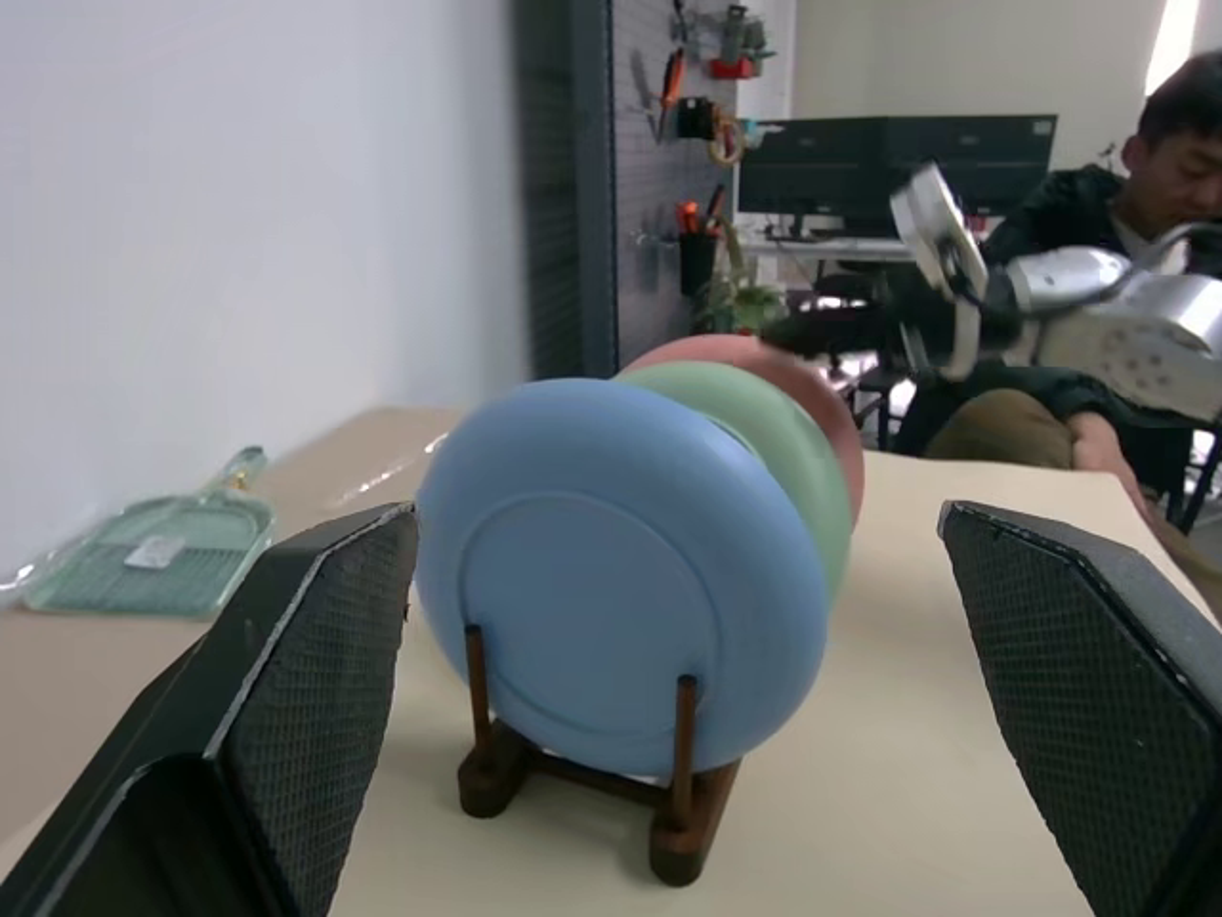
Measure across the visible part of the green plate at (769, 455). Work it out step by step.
Physical size ≈ 11.4 cm
Opposite edges: (676, 361), (850, 536)
Apparent size = √((850 − 676)² + (536 − 361)²) = 247 px
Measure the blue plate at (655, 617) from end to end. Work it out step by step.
Physical size ≈ 16.7 cm
Opposite edges: (471, 417), (766, 737)
Apparent size = √((766 − 471)² + (737 − 417)²) = 435 px
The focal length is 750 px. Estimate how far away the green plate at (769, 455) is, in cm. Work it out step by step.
Depth = focal length × physical size / apparent size = 750 × 11.4 / 247 = 34.6 cm
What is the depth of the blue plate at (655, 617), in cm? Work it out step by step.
Depth = focal length × physical size / apparent size = 750 × 16.7 / 435 = 28.8 cm
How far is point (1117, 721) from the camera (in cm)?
6.7
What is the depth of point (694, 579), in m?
0.27
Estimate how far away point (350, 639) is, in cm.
7.9
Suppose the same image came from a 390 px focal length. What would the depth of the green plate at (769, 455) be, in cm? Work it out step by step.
Depth = focal length × physical size / apparent size = 390 × 11.4 / 247 = 18.0 cm
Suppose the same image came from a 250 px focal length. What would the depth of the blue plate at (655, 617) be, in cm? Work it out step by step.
Depth = focal length × physical size / apparent size = 250 × 16.7 / 435 = 9.6 cm
